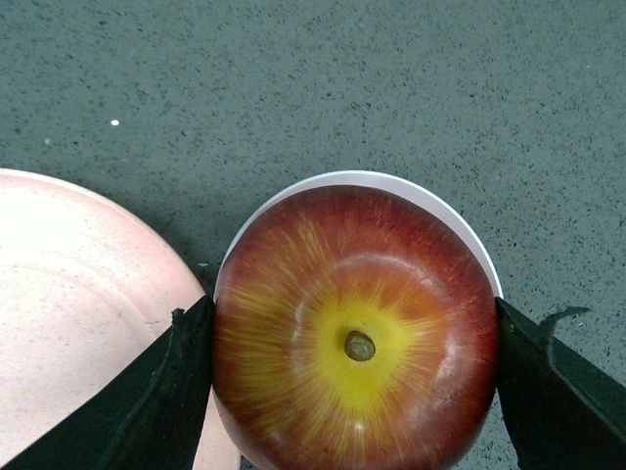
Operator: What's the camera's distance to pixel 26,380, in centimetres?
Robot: 16.5 centimetres.
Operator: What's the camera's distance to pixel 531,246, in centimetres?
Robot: 22.6 centimetres.
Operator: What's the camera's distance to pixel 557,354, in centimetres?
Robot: 7.6 centimetres.
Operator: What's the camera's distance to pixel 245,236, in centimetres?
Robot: 9.7 centimetres.
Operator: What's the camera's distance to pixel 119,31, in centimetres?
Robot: 22.3 centimetres.
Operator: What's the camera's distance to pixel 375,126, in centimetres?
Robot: 23.1 centimetres.
